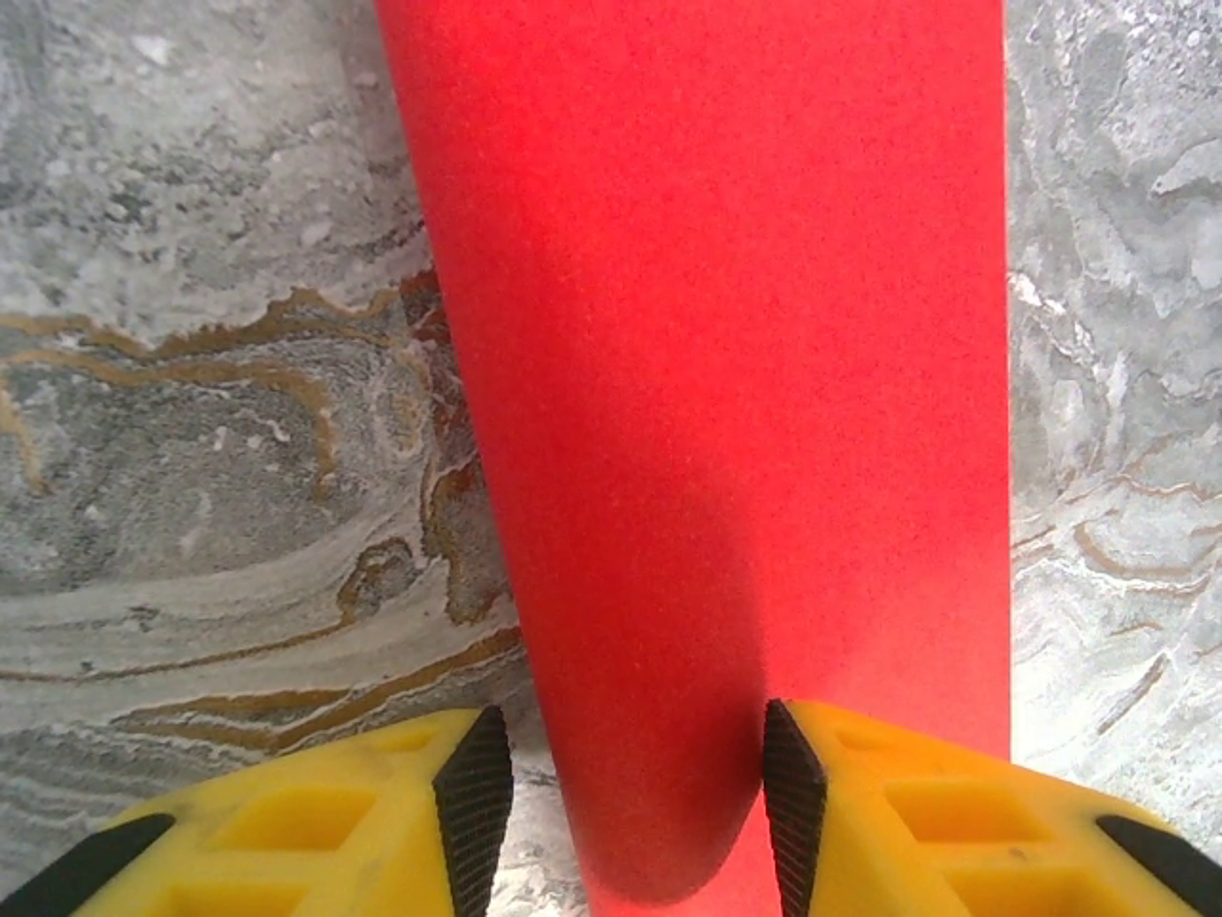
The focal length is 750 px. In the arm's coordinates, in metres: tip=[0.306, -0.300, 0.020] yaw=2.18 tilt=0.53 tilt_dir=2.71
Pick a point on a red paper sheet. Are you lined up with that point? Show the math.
Red paper sheet: pixel (715, 218)
Where the gripper would land: (630, 741)
Offset right in the picture ≈ 0.010 m
Offset up in the picture ≈ 0.063 m
Picture right, in the arm's axes = (cos(yaw), sin(yaw)) = (cos(2.18), sin(2.18)) = (-0.572, 0.820)
Picture up, in the arm's axes = (-sin(yaw), cos(yaw)) = (-0.820, -0.572)
Move = offset right × picture right + offset up × picture up = 0.010 × (-0.572, 0.820) + 0.063 × (-0.820, -0.572) = (-0.057, -0.028) m
Goal = tip + move = (0.306, -0.300) + (-0.057, -0.028) = (0.249, -0.328) m
Length of the move = √((-0.057)² + (-0.028)²) = 0.064 m
Lined up (within 0.02 m)? 0.064 ≥ 0.02, so no
